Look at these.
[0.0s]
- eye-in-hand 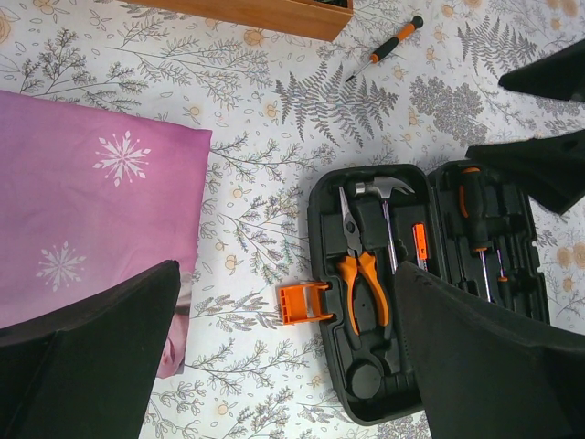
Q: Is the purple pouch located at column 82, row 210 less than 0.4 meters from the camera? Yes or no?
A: yes
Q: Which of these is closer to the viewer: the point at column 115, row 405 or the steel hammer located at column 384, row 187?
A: the point at column 115, row 405
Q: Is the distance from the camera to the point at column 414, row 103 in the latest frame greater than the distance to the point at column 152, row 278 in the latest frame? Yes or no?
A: yes
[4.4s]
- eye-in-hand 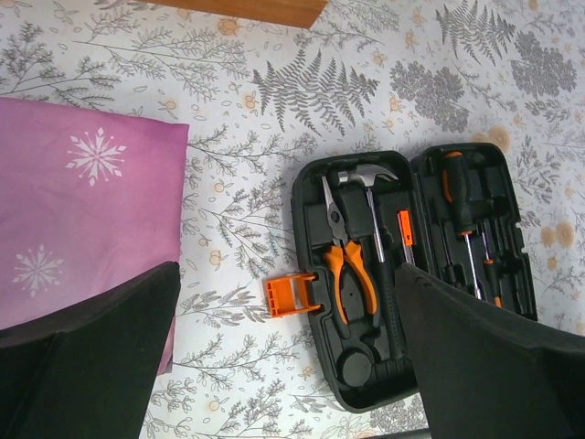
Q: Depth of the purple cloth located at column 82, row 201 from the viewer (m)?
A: 0.265 meters
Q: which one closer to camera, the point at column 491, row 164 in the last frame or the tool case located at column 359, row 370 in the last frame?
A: the tool case located at column 359, row 370 in the last frame
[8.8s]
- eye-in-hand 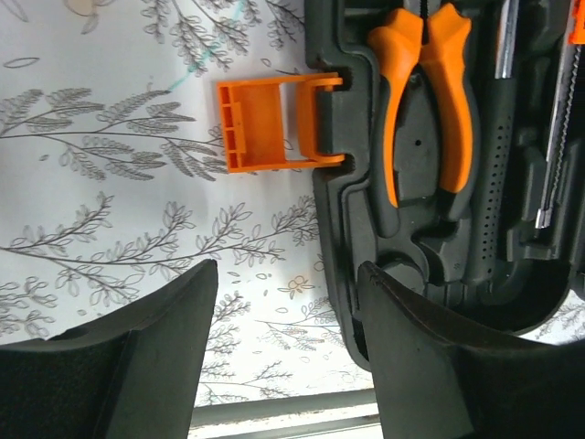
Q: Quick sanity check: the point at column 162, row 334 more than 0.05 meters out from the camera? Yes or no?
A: yes
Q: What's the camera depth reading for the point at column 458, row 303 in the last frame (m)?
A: 0.201 meters
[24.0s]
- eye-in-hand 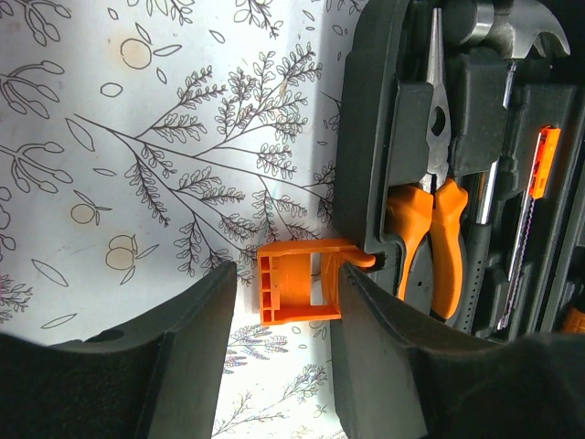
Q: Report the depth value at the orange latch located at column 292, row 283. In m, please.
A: 0.157 meters
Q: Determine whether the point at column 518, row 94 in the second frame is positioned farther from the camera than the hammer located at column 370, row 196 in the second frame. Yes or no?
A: yes
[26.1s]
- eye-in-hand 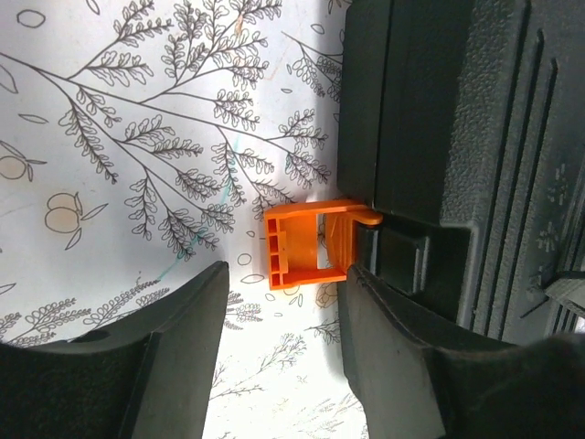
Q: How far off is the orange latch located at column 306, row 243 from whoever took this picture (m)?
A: 0.162 meters
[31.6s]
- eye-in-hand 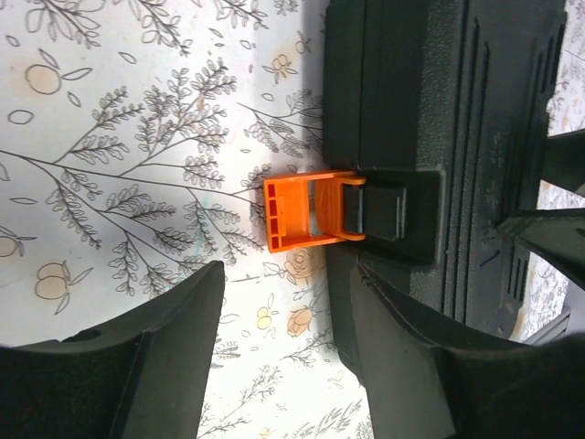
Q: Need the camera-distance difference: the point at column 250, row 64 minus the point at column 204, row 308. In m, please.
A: 0.038 meters
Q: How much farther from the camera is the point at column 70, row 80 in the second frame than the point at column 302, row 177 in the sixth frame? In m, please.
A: 0.139 meters
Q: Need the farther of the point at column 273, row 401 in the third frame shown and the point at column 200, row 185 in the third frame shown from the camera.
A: the point at column 273, row 401 in the third frame shown
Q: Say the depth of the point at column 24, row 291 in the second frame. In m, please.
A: 0.251 meters
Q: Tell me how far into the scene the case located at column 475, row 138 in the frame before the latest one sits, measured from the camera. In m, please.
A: 0.106 meters
